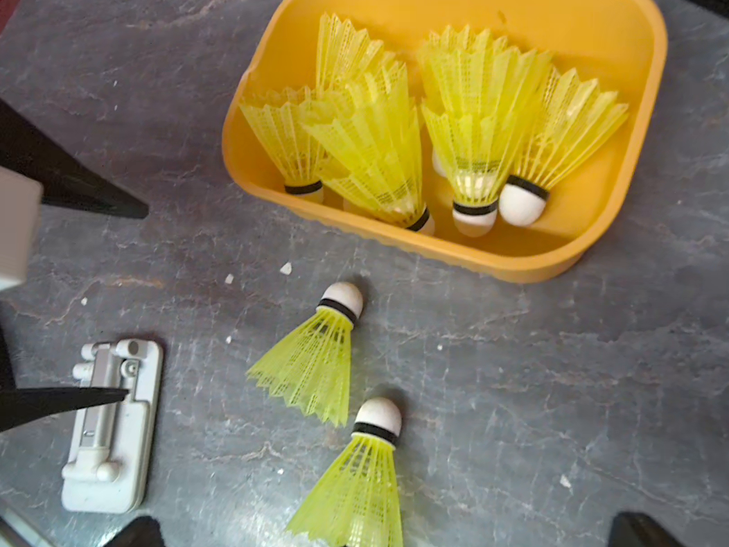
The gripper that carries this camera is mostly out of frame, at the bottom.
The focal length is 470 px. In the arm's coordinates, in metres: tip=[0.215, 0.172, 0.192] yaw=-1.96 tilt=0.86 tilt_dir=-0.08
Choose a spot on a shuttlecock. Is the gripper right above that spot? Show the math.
Shuttlecock: at (585, 116)
Spot straight below the gripper: (495, 493)
Gap right in the image ≈ 0.065 m
Gap up in the image ≈ 0.177 m
Image right, in the arm's axes = (cos(yaw), sin(yaw)) = (cos(-1.96), sin(-1.96)) = (-0.379, -0.925)
Image up, in the arm's axes = (-sin(yaw), cos(yaw)) = (0.925, -0.379)
Move = gap right × image right + gap up × image up = 0.065 × (-0.379, -0.925) + 0.177 × (0.925, -0.379) = (0.139, -0.127) m
New position = tip + move = (0.215, 0.172) + (0.139, -0.127) = (0.354, 0.045) m
Distance to move = √(0.139² + (-0.127)²) = 0.188 m
Lined up (within 0.02 m)? 0.188 ≥ 0.02, so no
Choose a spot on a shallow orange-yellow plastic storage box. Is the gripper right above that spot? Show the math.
Shallow orange-yellow plastic storage box: at (585, 15)
Spot straight below the gripper: (495, 493)
Gap right in the image ≈ 0.073 m
Gap up in the image ≈ 0.241 m
Image right, in the arm's axes = (cos(yaw), sin(yaw)) = (cos(-1.96), sin(-1.96)) = (-0.379, -0.925)
Image up, in the arm's axes = (-sin(yaw), cos(yaw)) = (0.925, -0.379)
Move = gap right × image right + gap up × image up = 0.073 × (-0.379, -0.925) + 0.241 × (0.925, -0.379) = (0.195, -0.159) m
New position = tip + move = (0.215, 0.172) + (0.195, -0.159) = (0.410, 0.013) m
Distance to move = √(0.195² + (-0.159)²) = 0.252 m
Lined up (within 0.02 m)? 0.252 ≥ 0.02, so no
